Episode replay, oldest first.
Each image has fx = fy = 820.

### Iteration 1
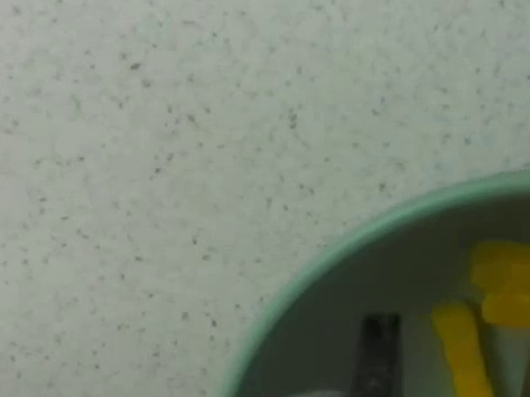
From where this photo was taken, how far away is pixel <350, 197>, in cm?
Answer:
25.1 cm
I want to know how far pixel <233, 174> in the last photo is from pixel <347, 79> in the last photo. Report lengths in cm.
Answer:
4.7 cm

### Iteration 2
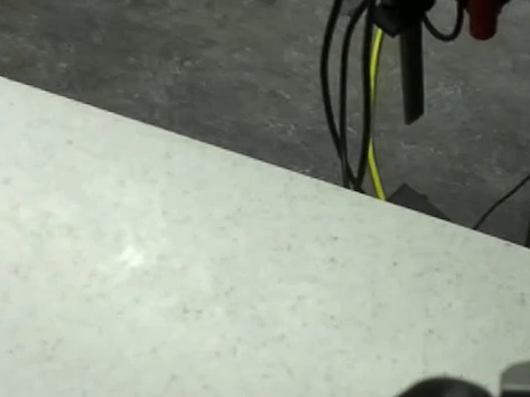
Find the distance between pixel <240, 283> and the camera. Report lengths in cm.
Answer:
32.8 cm

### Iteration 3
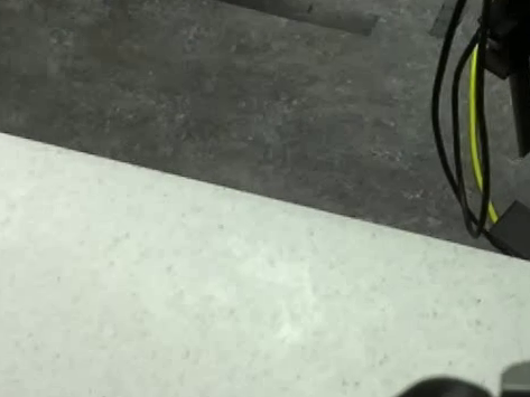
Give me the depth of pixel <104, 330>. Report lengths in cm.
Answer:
37.9 cm
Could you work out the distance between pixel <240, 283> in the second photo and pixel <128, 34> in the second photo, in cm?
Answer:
123.6 cm
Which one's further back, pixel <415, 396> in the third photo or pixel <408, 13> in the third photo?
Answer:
pixel <408, 13> in the third photo
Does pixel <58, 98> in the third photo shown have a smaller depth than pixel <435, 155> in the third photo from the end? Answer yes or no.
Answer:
no
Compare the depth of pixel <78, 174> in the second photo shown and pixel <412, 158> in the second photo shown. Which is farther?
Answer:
pixel <412, 158> in the second photo shown
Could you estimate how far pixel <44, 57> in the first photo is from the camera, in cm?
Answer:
26.3 cm
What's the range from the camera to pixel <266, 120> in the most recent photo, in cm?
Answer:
146.3 cm
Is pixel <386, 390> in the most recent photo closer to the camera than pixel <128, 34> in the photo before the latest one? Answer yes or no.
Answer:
yes
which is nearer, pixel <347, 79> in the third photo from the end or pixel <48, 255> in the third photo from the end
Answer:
pixel <347, 79> in the third photo from the end
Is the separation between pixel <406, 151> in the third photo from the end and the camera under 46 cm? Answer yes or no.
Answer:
yes
